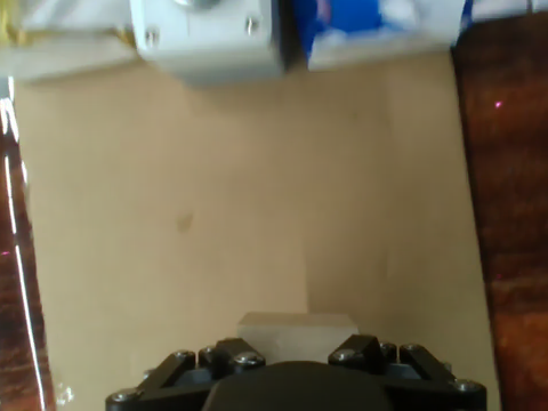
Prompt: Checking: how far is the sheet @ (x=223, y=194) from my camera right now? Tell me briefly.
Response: Relative to the camera, the sheet @ (x=223, y=194) sits at a depth of 343 mm.

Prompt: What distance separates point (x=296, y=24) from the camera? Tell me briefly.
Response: Relative to the camera, point (x=296, y=24) sits at a depth of 330 mm.

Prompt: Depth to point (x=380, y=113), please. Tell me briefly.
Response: From where the picture was taken, point (x=380, y=113) is about 331 mm away.

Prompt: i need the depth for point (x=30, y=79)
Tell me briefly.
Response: From where the picture was taken, point (x=30, y=79) is about 349 mm away.

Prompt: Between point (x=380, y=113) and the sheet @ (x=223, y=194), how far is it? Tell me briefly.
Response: The actual distance between the sheet @ (x=223, y=194) and point (x=380, y=113) is close to 116 mm.

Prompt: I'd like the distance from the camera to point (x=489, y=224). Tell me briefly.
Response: Point (x=489, y=224) has a depth from the camera of 324 mm.

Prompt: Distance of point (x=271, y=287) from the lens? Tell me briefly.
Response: Point (x=271, y=287) appears at a camera distance of 339 mm.

